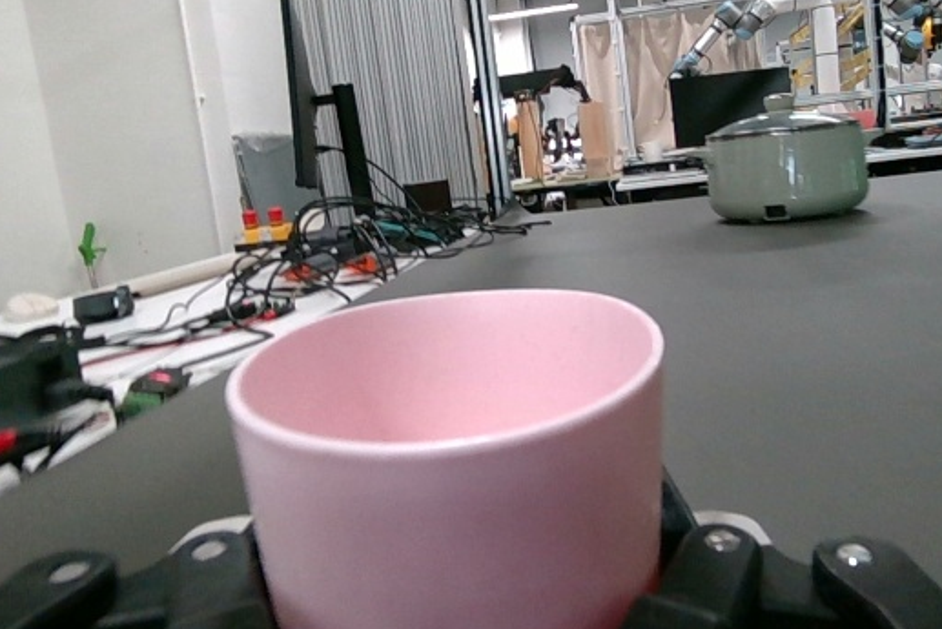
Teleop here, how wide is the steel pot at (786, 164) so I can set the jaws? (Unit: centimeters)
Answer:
23 centimeters
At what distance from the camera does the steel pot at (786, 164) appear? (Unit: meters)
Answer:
1.03 meters
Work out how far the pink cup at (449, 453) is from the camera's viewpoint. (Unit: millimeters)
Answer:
84 millimeters
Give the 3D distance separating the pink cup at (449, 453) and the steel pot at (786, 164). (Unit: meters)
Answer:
1.03 meters
